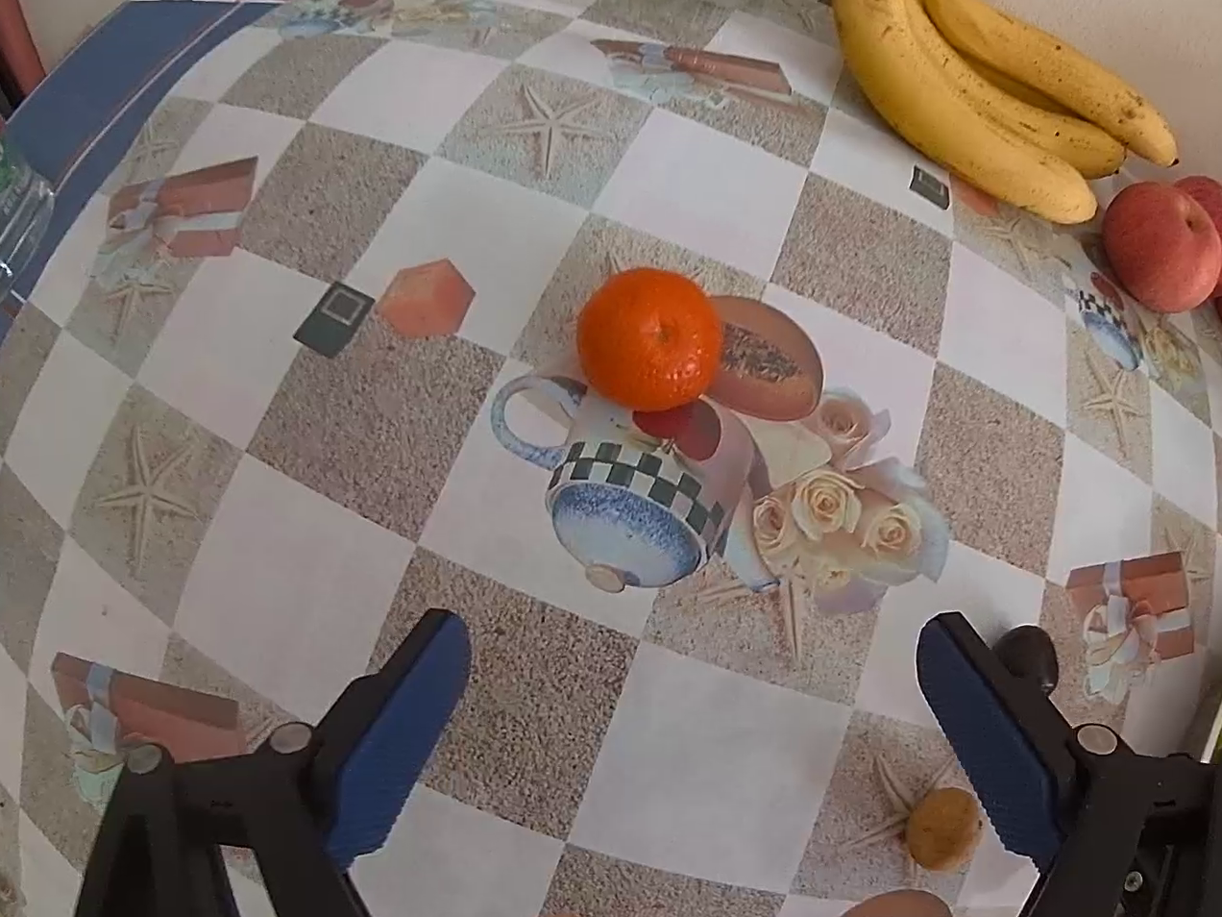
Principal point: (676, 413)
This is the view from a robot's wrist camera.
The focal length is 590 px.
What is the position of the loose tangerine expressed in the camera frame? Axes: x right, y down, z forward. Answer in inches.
(-0.4, -1.1, 5.7)
